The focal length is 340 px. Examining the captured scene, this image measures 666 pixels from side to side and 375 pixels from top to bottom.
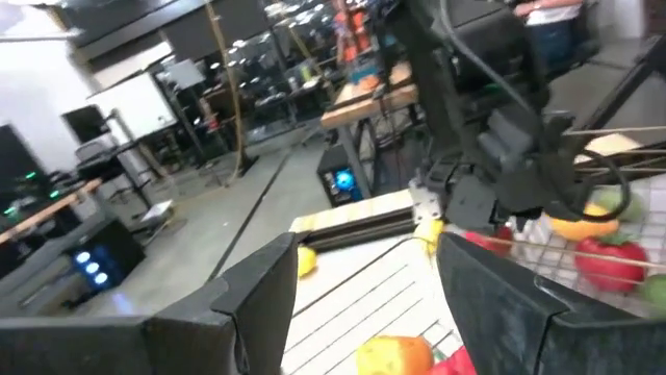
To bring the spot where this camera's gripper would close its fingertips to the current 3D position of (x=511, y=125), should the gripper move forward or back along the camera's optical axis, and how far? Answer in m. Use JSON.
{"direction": "forward", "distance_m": 0.172}

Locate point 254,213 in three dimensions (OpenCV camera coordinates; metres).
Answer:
(-0.785, 0.210, 3.232)

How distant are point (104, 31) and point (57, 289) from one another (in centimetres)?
329.6

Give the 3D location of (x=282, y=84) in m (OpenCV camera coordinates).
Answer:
(-0.624, -1.231, 3.905)

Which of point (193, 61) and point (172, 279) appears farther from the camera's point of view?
point (193, 61)

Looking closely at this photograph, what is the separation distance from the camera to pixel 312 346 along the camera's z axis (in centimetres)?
50.4

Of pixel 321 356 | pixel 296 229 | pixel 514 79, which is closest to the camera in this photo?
pixel 514 79

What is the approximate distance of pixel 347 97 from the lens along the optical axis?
2178mm

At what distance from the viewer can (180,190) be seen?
460.5 cm

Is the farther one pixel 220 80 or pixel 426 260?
pixel 220 80

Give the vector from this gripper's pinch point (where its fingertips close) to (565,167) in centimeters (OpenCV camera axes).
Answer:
(18.6, -4.0, 17.7)

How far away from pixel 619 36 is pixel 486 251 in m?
4.652

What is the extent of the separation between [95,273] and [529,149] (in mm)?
3426

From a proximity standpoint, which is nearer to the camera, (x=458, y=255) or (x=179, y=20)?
(x=458, y=255)

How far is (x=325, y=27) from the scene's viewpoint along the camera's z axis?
4.017m

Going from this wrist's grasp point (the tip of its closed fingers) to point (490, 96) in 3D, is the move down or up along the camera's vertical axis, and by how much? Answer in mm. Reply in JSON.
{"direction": "up", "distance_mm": 103}

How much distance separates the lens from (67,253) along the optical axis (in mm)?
2750

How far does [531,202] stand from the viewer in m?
0.315

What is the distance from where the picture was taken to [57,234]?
3288 mm

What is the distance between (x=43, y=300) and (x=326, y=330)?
3147 millimetres

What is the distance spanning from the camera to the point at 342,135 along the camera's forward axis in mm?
1995

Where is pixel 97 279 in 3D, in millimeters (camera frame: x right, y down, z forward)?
(-2028, 751, 2829)

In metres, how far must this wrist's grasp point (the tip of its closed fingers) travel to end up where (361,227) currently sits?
0.622

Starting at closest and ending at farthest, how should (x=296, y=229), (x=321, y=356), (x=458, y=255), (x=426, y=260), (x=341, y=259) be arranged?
(x=458, y=255) → (x=321, y=356) → (x=426, y=260) → (x=341, y=259) → (x=296, y=229)

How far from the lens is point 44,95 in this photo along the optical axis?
12.954 ft

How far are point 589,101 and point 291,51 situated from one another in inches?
122.91

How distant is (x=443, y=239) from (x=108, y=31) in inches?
215.77
